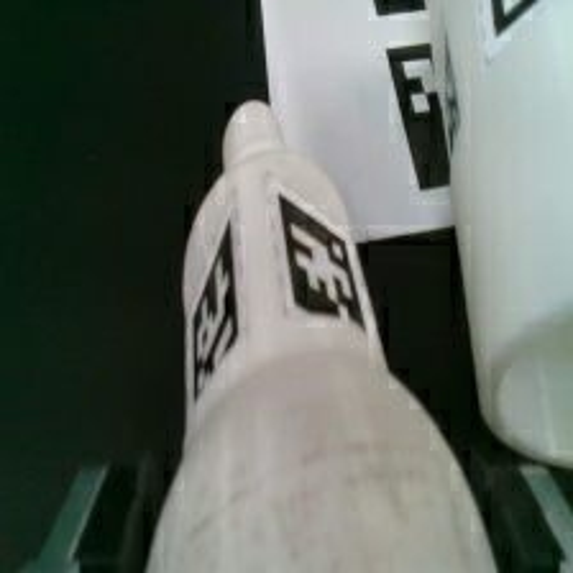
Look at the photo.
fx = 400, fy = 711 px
Relative to the camera, the shade at pixel <512, 231> sits at a depth of 87 mm.
The z-distance from the camera to the bulb at pixel <287, 384> is 63 mm.
Of the spot at <231, 300> and the spot at <121, 346>, the one in front from the camera's view is the spot at <231, 300>.
Of the spot at <126, 367> and the spot at <175, 98>, the one farther from the camera is the spot at <175, 98>.
The distance separating the shade at pixel <512, 231> and the bulb at pixel <287, 384> is roughly 56 mm.
The spot at <408, 75> sits 172 mm from the camera.
The estimated depth of the spot at <126, 318> from the camera is 129 mm.
